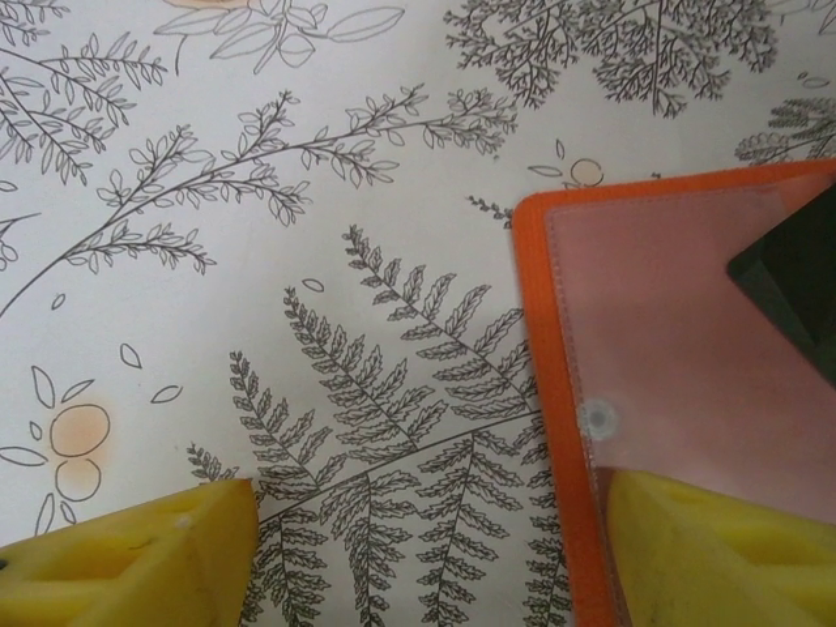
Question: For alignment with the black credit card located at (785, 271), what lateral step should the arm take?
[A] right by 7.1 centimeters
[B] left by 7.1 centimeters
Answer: A

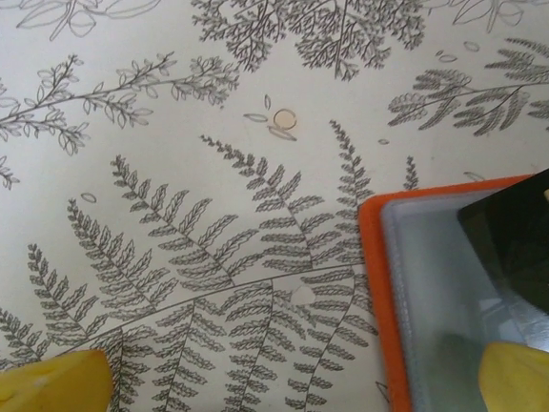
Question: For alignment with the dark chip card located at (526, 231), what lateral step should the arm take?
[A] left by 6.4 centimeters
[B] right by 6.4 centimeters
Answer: B

